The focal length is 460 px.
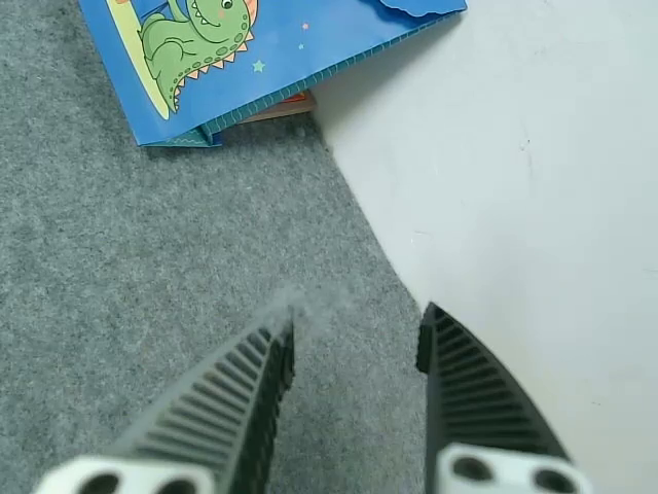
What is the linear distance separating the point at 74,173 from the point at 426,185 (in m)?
0.293

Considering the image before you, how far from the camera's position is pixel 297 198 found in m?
0.449

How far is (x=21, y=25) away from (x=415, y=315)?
16.80 inches

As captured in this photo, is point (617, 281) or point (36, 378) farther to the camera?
point (617, 281)

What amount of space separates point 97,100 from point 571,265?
15.63 inches

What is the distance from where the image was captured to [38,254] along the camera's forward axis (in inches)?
12.10

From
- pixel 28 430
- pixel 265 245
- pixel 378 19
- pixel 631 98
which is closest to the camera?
pixel 28 430

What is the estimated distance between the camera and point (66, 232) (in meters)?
0.322

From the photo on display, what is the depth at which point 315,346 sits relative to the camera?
1.326ft

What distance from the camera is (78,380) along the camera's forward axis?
296 millimetres

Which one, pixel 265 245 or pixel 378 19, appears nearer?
pixel 378 19

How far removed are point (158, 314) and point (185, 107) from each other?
156mm

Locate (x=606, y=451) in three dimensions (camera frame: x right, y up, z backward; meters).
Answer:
(0.240, -0.175, -0.401)

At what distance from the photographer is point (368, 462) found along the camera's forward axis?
0.396 m

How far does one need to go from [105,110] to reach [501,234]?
341 millimetres

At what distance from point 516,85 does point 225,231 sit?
10.12 inches

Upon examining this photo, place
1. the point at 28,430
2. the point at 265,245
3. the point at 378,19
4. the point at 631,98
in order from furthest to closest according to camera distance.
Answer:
the point at 265,245
the point at 378,19
the point at 631,98
the point at 28,430

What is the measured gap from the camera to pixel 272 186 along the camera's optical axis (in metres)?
0.436

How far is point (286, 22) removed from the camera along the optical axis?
1.168 ft

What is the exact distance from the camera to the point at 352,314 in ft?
1.439

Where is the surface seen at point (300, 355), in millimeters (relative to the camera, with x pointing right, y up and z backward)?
(-23, -91, -392)

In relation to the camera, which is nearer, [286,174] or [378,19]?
[378,19]

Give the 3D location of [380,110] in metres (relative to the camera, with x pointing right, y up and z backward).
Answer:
(0.050, 0.130, -0.441)
